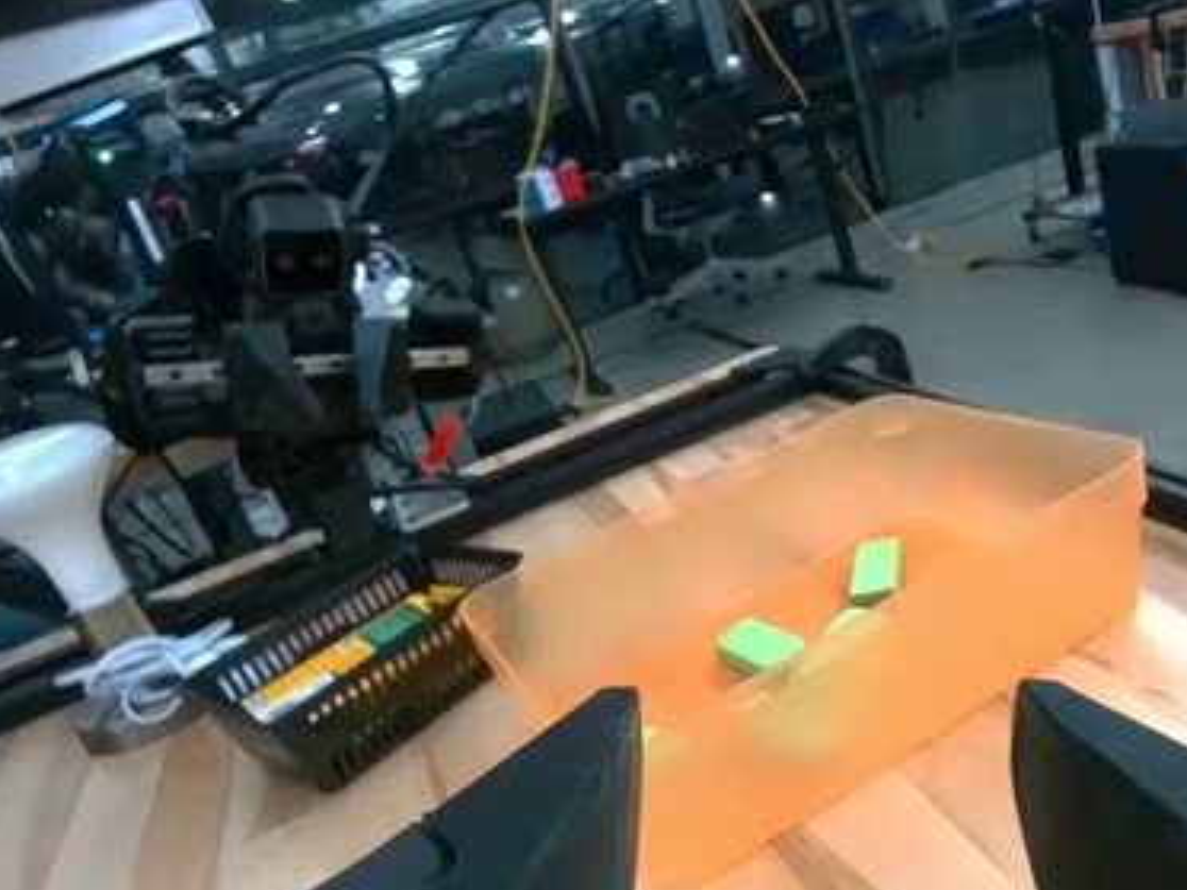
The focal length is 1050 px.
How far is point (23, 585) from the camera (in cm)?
66.5
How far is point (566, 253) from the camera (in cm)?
400.2
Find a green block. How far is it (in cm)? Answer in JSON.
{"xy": [875, 559], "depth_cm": 51.4}
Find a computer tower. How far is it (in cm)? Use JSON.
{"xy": [1175, 192], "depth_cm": 325.2}
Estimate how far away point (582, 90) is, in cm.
364.3
